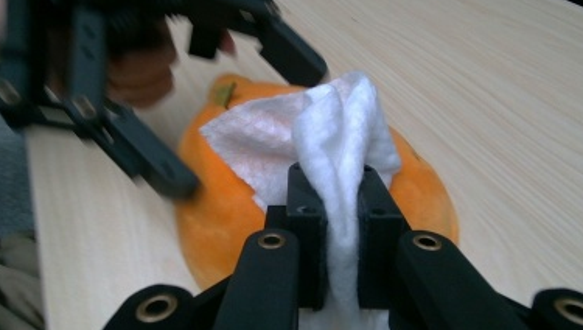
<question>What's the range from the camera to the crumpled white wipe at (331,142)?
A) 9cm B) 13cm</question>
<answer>A) 9cm</answer>
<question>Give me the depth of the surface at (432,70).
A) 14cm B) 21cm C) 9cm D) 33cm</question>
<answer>D) 33cm</answer>
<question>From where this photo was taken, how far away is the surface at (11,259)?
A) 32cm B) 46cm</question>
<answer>A) 32cm</answer>
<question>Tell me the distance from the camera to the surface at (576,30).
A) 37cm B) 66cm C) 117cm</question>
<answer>A) 37cm</answer>
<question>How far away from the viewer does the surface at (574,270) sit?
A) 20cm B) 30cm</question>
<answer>A) 20cm</answer>
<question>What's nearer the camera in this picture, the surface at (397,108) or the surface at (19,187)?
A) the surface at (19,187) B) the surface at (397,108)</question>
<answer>B) the surface at (397,108)</answer>
